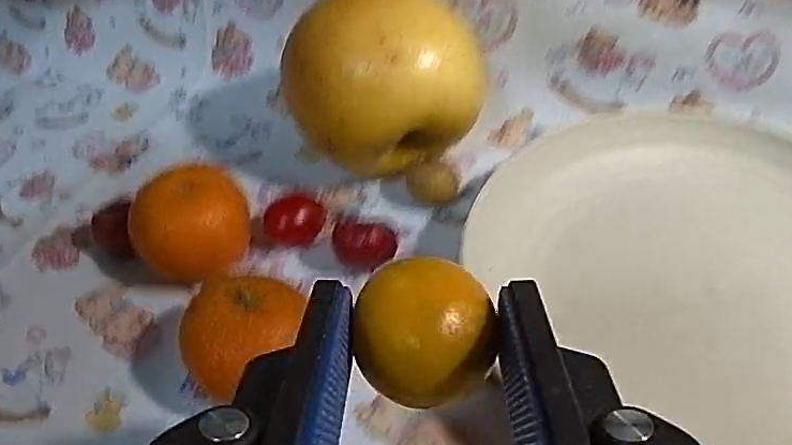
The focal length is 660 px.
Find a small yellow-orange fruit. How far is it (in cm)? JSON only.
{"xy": [426, 345], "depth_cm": 11.0}
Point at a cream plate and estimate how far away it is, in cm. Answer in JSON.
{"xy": [726, 286], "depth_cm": 23.6}
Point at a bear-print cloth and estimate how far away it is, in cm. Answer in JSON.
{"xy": [640, 8], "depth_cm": 29.8}
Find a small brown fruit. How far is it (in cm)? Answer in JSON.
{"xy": [431, 179], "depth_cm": 28.5}
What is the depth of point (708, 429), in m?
0.186
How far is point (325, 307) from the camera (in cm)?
10.8
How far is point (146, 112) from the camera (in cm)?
37.1
